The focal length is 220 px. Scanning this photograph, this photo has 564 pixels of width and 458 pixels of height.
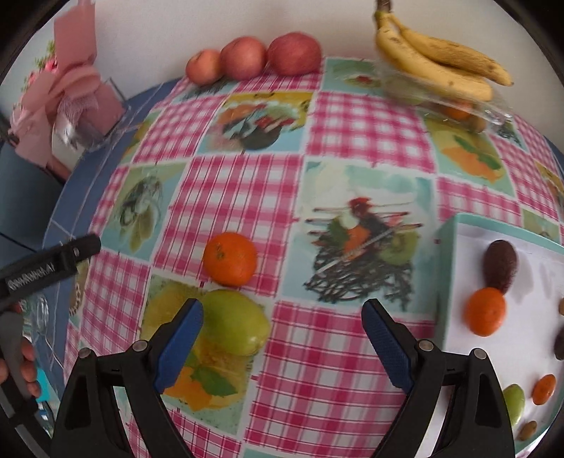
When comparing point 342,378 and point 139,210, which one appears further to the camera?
point 139,210

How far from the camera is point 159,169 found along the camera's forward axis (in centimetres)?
22.2

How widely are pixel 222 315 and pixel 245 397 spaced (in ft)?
0.24

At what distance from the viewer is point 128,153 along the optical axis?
0.26 metres

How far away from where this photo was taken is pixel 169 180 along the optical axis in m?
0.21

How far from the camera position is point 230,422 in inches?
4.82

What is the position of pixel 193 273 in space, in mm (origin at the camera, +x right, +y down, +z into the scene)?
(-74, 26, 170)

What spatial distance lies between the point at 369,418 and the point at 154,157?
35.4cm

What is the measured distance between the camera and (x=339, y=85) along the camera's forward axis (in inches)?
8.83

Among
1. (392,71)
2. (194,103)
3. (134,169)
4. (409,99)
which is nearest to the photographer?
(392,71)

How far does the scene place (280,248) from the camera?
0.538 ft

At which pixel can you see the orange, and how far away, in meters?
(231,259), 0.137 meters

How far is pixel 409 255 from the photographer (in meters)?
0.14

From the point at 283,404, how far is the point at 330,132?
237mm

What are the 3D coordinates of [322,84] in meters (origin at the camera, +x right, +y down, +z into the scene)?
(0.054, -0.211, 0.230)

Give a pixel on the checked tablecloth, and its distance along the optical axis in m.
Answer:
[338,352], 0.131 m

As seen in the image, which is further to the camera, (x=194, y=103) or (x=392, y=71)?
(x=194, y=103)

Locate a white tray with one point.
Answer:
(528, 246)

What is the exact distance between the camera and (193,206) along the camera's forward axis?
0.630 feet

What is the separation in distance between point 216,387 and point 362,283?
137 mm
